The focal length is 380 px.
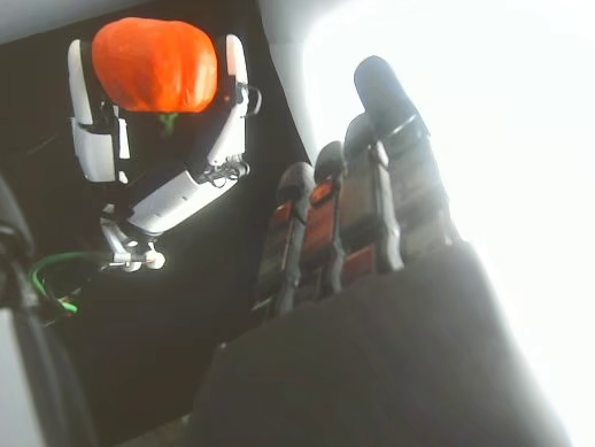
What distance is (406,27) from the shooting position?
377mm

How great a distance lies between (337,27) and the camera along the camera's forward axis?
0.449m

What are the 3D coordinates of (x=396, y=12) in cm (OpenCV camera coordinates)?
(9.6, -20.4, 37.9)

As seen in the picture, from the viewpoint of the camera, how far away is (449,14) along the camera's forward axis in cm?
33.8

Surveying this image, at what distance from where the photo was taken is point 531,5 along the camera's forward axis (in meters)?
0.286

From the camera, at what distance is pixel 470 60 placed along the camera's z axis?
13.51 inches

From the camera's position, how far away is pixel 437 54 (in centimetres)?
36.5

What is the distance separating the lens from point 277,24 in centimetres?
53.9

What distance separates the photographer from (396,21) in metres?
0.383

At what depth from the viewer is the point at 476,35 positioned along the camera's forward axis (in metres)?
0.328

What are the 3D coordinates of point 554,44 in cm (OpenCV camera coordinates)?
(19.3, -13.5, 28.6)

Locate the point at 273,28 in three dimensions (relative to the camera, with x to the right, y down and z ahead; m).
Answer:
(-0.032, -0.270, 0.549)
